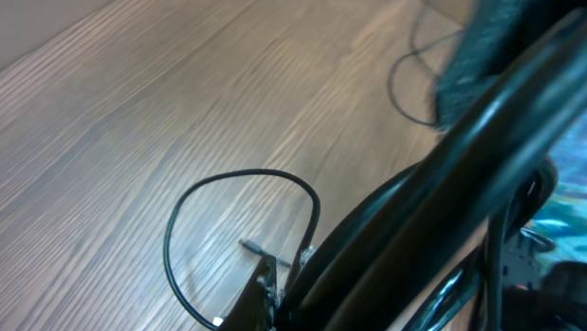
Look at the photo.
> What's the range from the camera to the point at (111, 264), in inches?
approx. 14.3 inches
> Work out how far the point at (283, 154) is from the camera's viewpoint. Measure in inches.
approx. 18.4 inches
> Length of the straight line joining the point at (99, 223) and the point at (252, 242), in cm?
approx. 19.0 centimetres
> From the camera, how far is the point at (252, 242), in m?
approx. 0.407 metres
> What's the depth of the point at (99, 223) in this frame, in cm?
approx. 37.9 centimetres
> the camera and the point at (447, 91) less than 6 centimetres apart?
no
